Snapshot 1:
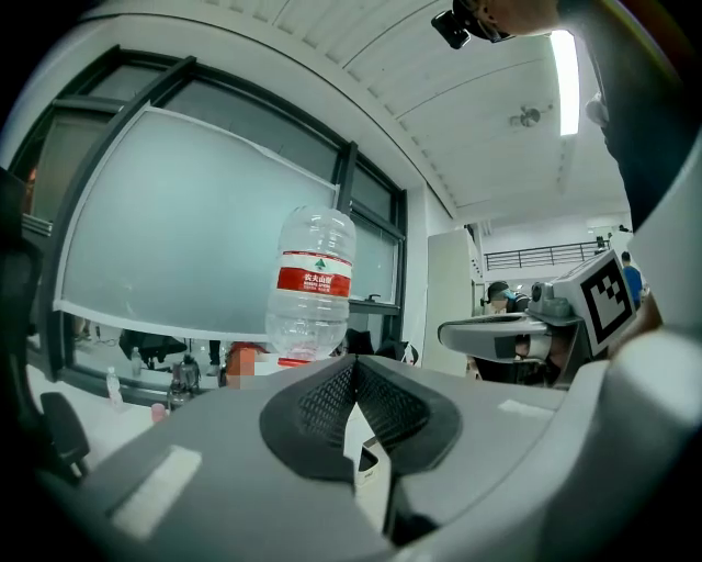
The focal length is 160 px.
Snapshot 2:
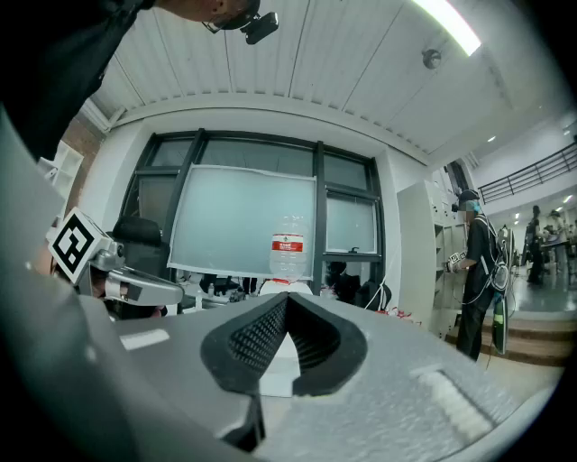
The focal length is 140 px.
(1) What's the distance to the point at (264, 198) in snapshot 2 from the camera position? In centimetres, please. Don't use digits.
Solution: one hundred forty-eight centimetres
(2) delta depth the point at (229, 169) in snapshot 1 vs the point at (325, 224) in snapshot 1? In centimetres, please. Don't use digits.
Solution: thirty centimetres
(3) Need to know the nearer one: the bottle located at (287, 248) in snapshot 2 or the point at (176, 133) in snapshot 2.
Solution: the bottle located at (287, 248) in snapshot 2
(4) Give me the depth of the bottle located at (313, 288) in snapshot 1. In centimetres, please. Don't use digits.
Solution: thirty-eight centimetres
